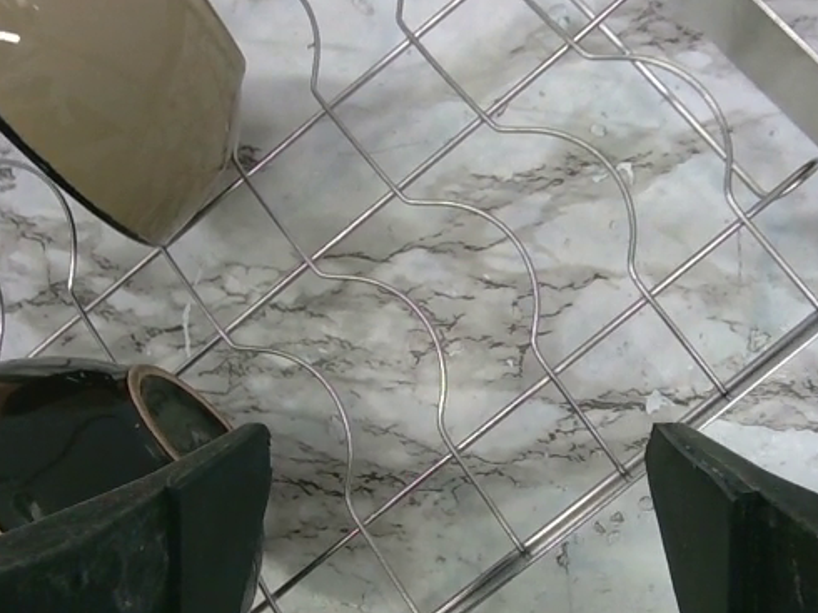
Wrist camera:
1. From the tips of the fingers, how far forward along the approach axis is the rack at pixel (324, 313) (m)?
The rack at pixel (324, 313) is 0.103 meters ahead.
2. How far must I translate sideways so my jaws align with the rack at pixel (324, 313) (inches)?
2.3 inches to the left, roughly.
